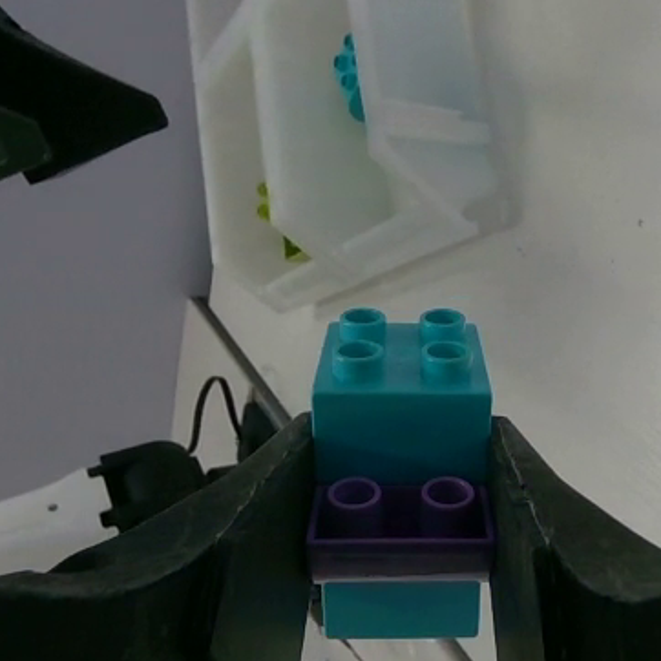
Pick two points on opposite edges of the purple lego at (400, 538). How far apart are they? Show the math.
Actual span ≈ 1.6 cm
Opposite edges: (399, 486), (401, 576)
Span in pixels = √((401 − 399)² + (576 − 486)²) = 90 px
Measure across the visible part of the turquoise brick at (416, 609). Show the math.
Actual span ≈ 3.0 cm
Opposite edges: (324, 609), (479, 609)
Span in pixels = 479 − 324 = 155 px
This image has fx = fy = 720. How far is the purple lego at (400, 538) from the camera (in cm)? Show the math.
Depth = focal length × actual span / span in pixels = 720 × 1.6 / 90 = 12.8 cm
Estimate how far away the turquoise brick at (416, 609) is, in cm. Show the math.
Depth = focal length × actual span / span in pixels = 720 × 3.0 / 155 = 13.9 cm
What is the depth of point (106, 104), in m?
0.297
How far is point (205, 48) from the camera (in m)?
0.535
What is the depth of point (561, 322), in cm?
35.6
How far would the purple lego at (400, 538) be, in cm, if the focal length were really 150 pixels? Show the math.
Depth = focal length × actual span / span in pixels = 150 × 1.6 / 90 = 2.7 cm
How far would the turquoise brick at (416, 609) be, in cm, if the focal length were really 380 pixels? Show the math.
Depth = focal length × actual span / span in pixels = 380 × 3.0 / 155 = 7.4 cm
